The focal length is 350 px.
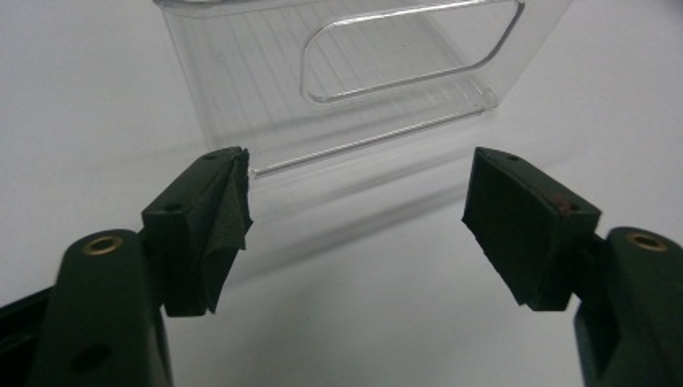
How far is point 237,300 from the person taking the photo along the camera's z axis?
0.129 m

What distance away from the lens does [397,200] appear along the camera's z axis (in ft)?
0.522

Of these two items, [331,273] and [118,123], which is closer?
[331,273]

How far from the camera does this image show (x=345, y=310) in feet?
0.436

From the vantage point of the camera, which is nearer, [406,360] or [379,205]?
[406,360]

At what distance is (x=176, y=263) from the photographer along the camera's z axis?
0.076 meters

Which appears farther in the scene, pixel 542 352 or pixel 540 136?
pixel 540 136

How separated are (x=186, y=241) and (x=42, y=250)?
0.094 m

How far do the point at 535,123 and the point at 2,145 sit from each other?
0.256m

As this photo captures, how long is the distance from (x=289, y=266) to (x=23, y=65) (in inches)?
6.45

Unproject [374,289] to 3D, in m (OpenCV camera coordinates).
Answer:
(0.013, 0.038, 0.138)

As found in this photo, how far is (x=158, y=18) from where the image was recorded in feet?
0.647

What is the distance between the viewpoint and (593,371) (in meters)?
0.063

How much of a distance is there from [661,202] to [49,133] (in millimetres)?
295

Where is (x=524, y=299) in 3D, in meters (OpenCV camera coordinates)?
(0.045, 0.026, 0.085)

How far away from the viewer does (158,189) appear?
0.146 m

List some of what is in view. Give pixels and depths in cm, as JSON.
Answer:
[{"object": "bin", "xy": [339, 89], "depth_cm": 18.7}]

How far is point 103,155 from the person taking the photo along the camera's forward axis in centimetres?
15.0
